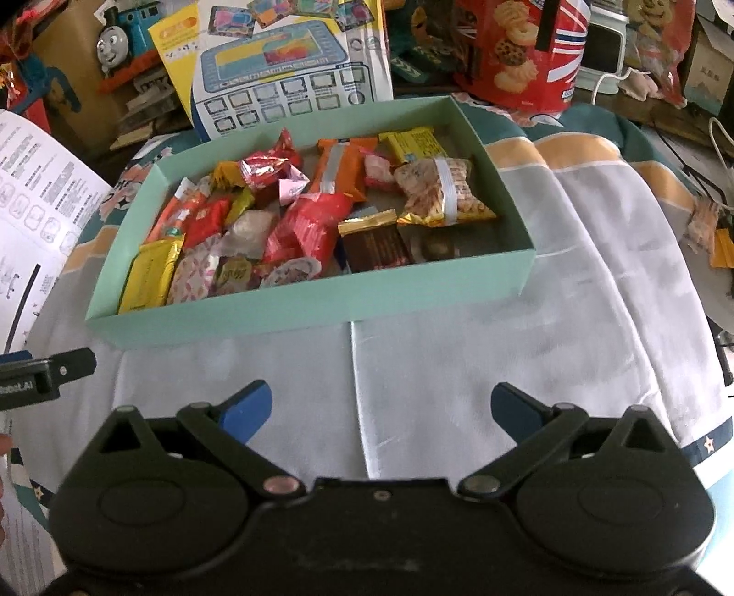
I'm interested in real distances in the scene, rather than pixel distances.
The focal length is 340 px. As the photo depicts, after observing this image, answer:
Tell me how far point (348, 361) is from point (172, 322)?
145 mm

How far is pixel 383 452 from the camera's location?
0.208 m

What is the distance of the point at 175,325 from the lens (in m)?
0.239

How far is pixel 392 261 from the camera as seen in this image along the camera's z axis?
25.4 cm

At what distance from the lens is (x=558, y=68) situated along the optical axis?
0.323 metres

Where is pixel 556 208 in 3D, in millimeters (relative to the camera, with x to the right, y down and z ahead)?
(174, -92, 296)

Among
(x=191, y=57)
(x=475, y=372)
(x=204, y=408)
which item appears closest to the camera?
(x=204, y=408)

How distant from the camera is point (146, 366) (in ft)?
0.845

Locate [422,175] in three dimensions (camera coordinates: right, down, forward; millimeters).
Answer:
(36, -109, 279)

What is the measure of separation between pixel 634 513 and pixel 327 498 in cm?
5.5

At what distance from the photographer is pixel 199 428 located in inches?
2.81

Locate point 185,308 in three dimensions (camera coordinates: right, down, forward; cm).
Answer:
(-14.4, 0.5, 22.2)

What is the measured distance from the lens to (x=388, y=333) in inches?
9.97

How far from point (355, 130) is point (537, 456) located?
1.266 ft

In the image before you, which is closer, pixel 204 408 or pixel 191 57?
pixel 204 408

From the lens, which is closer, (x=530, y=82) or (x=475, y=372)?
(x=475, y=372)

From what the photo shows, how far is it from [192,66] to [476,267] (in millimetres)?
454

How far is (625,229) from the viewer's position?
0.284 meters

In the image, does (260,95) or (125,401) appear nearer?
(125,401)

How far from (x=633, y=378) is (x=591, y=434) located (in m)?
0.197

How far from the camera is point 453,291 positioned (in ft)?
0.786

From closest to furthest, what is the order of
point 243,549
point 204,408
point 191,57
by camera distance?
point 243,549
point 204,408
point 191,57

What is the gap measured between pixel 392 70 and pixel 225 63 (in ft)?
0.826
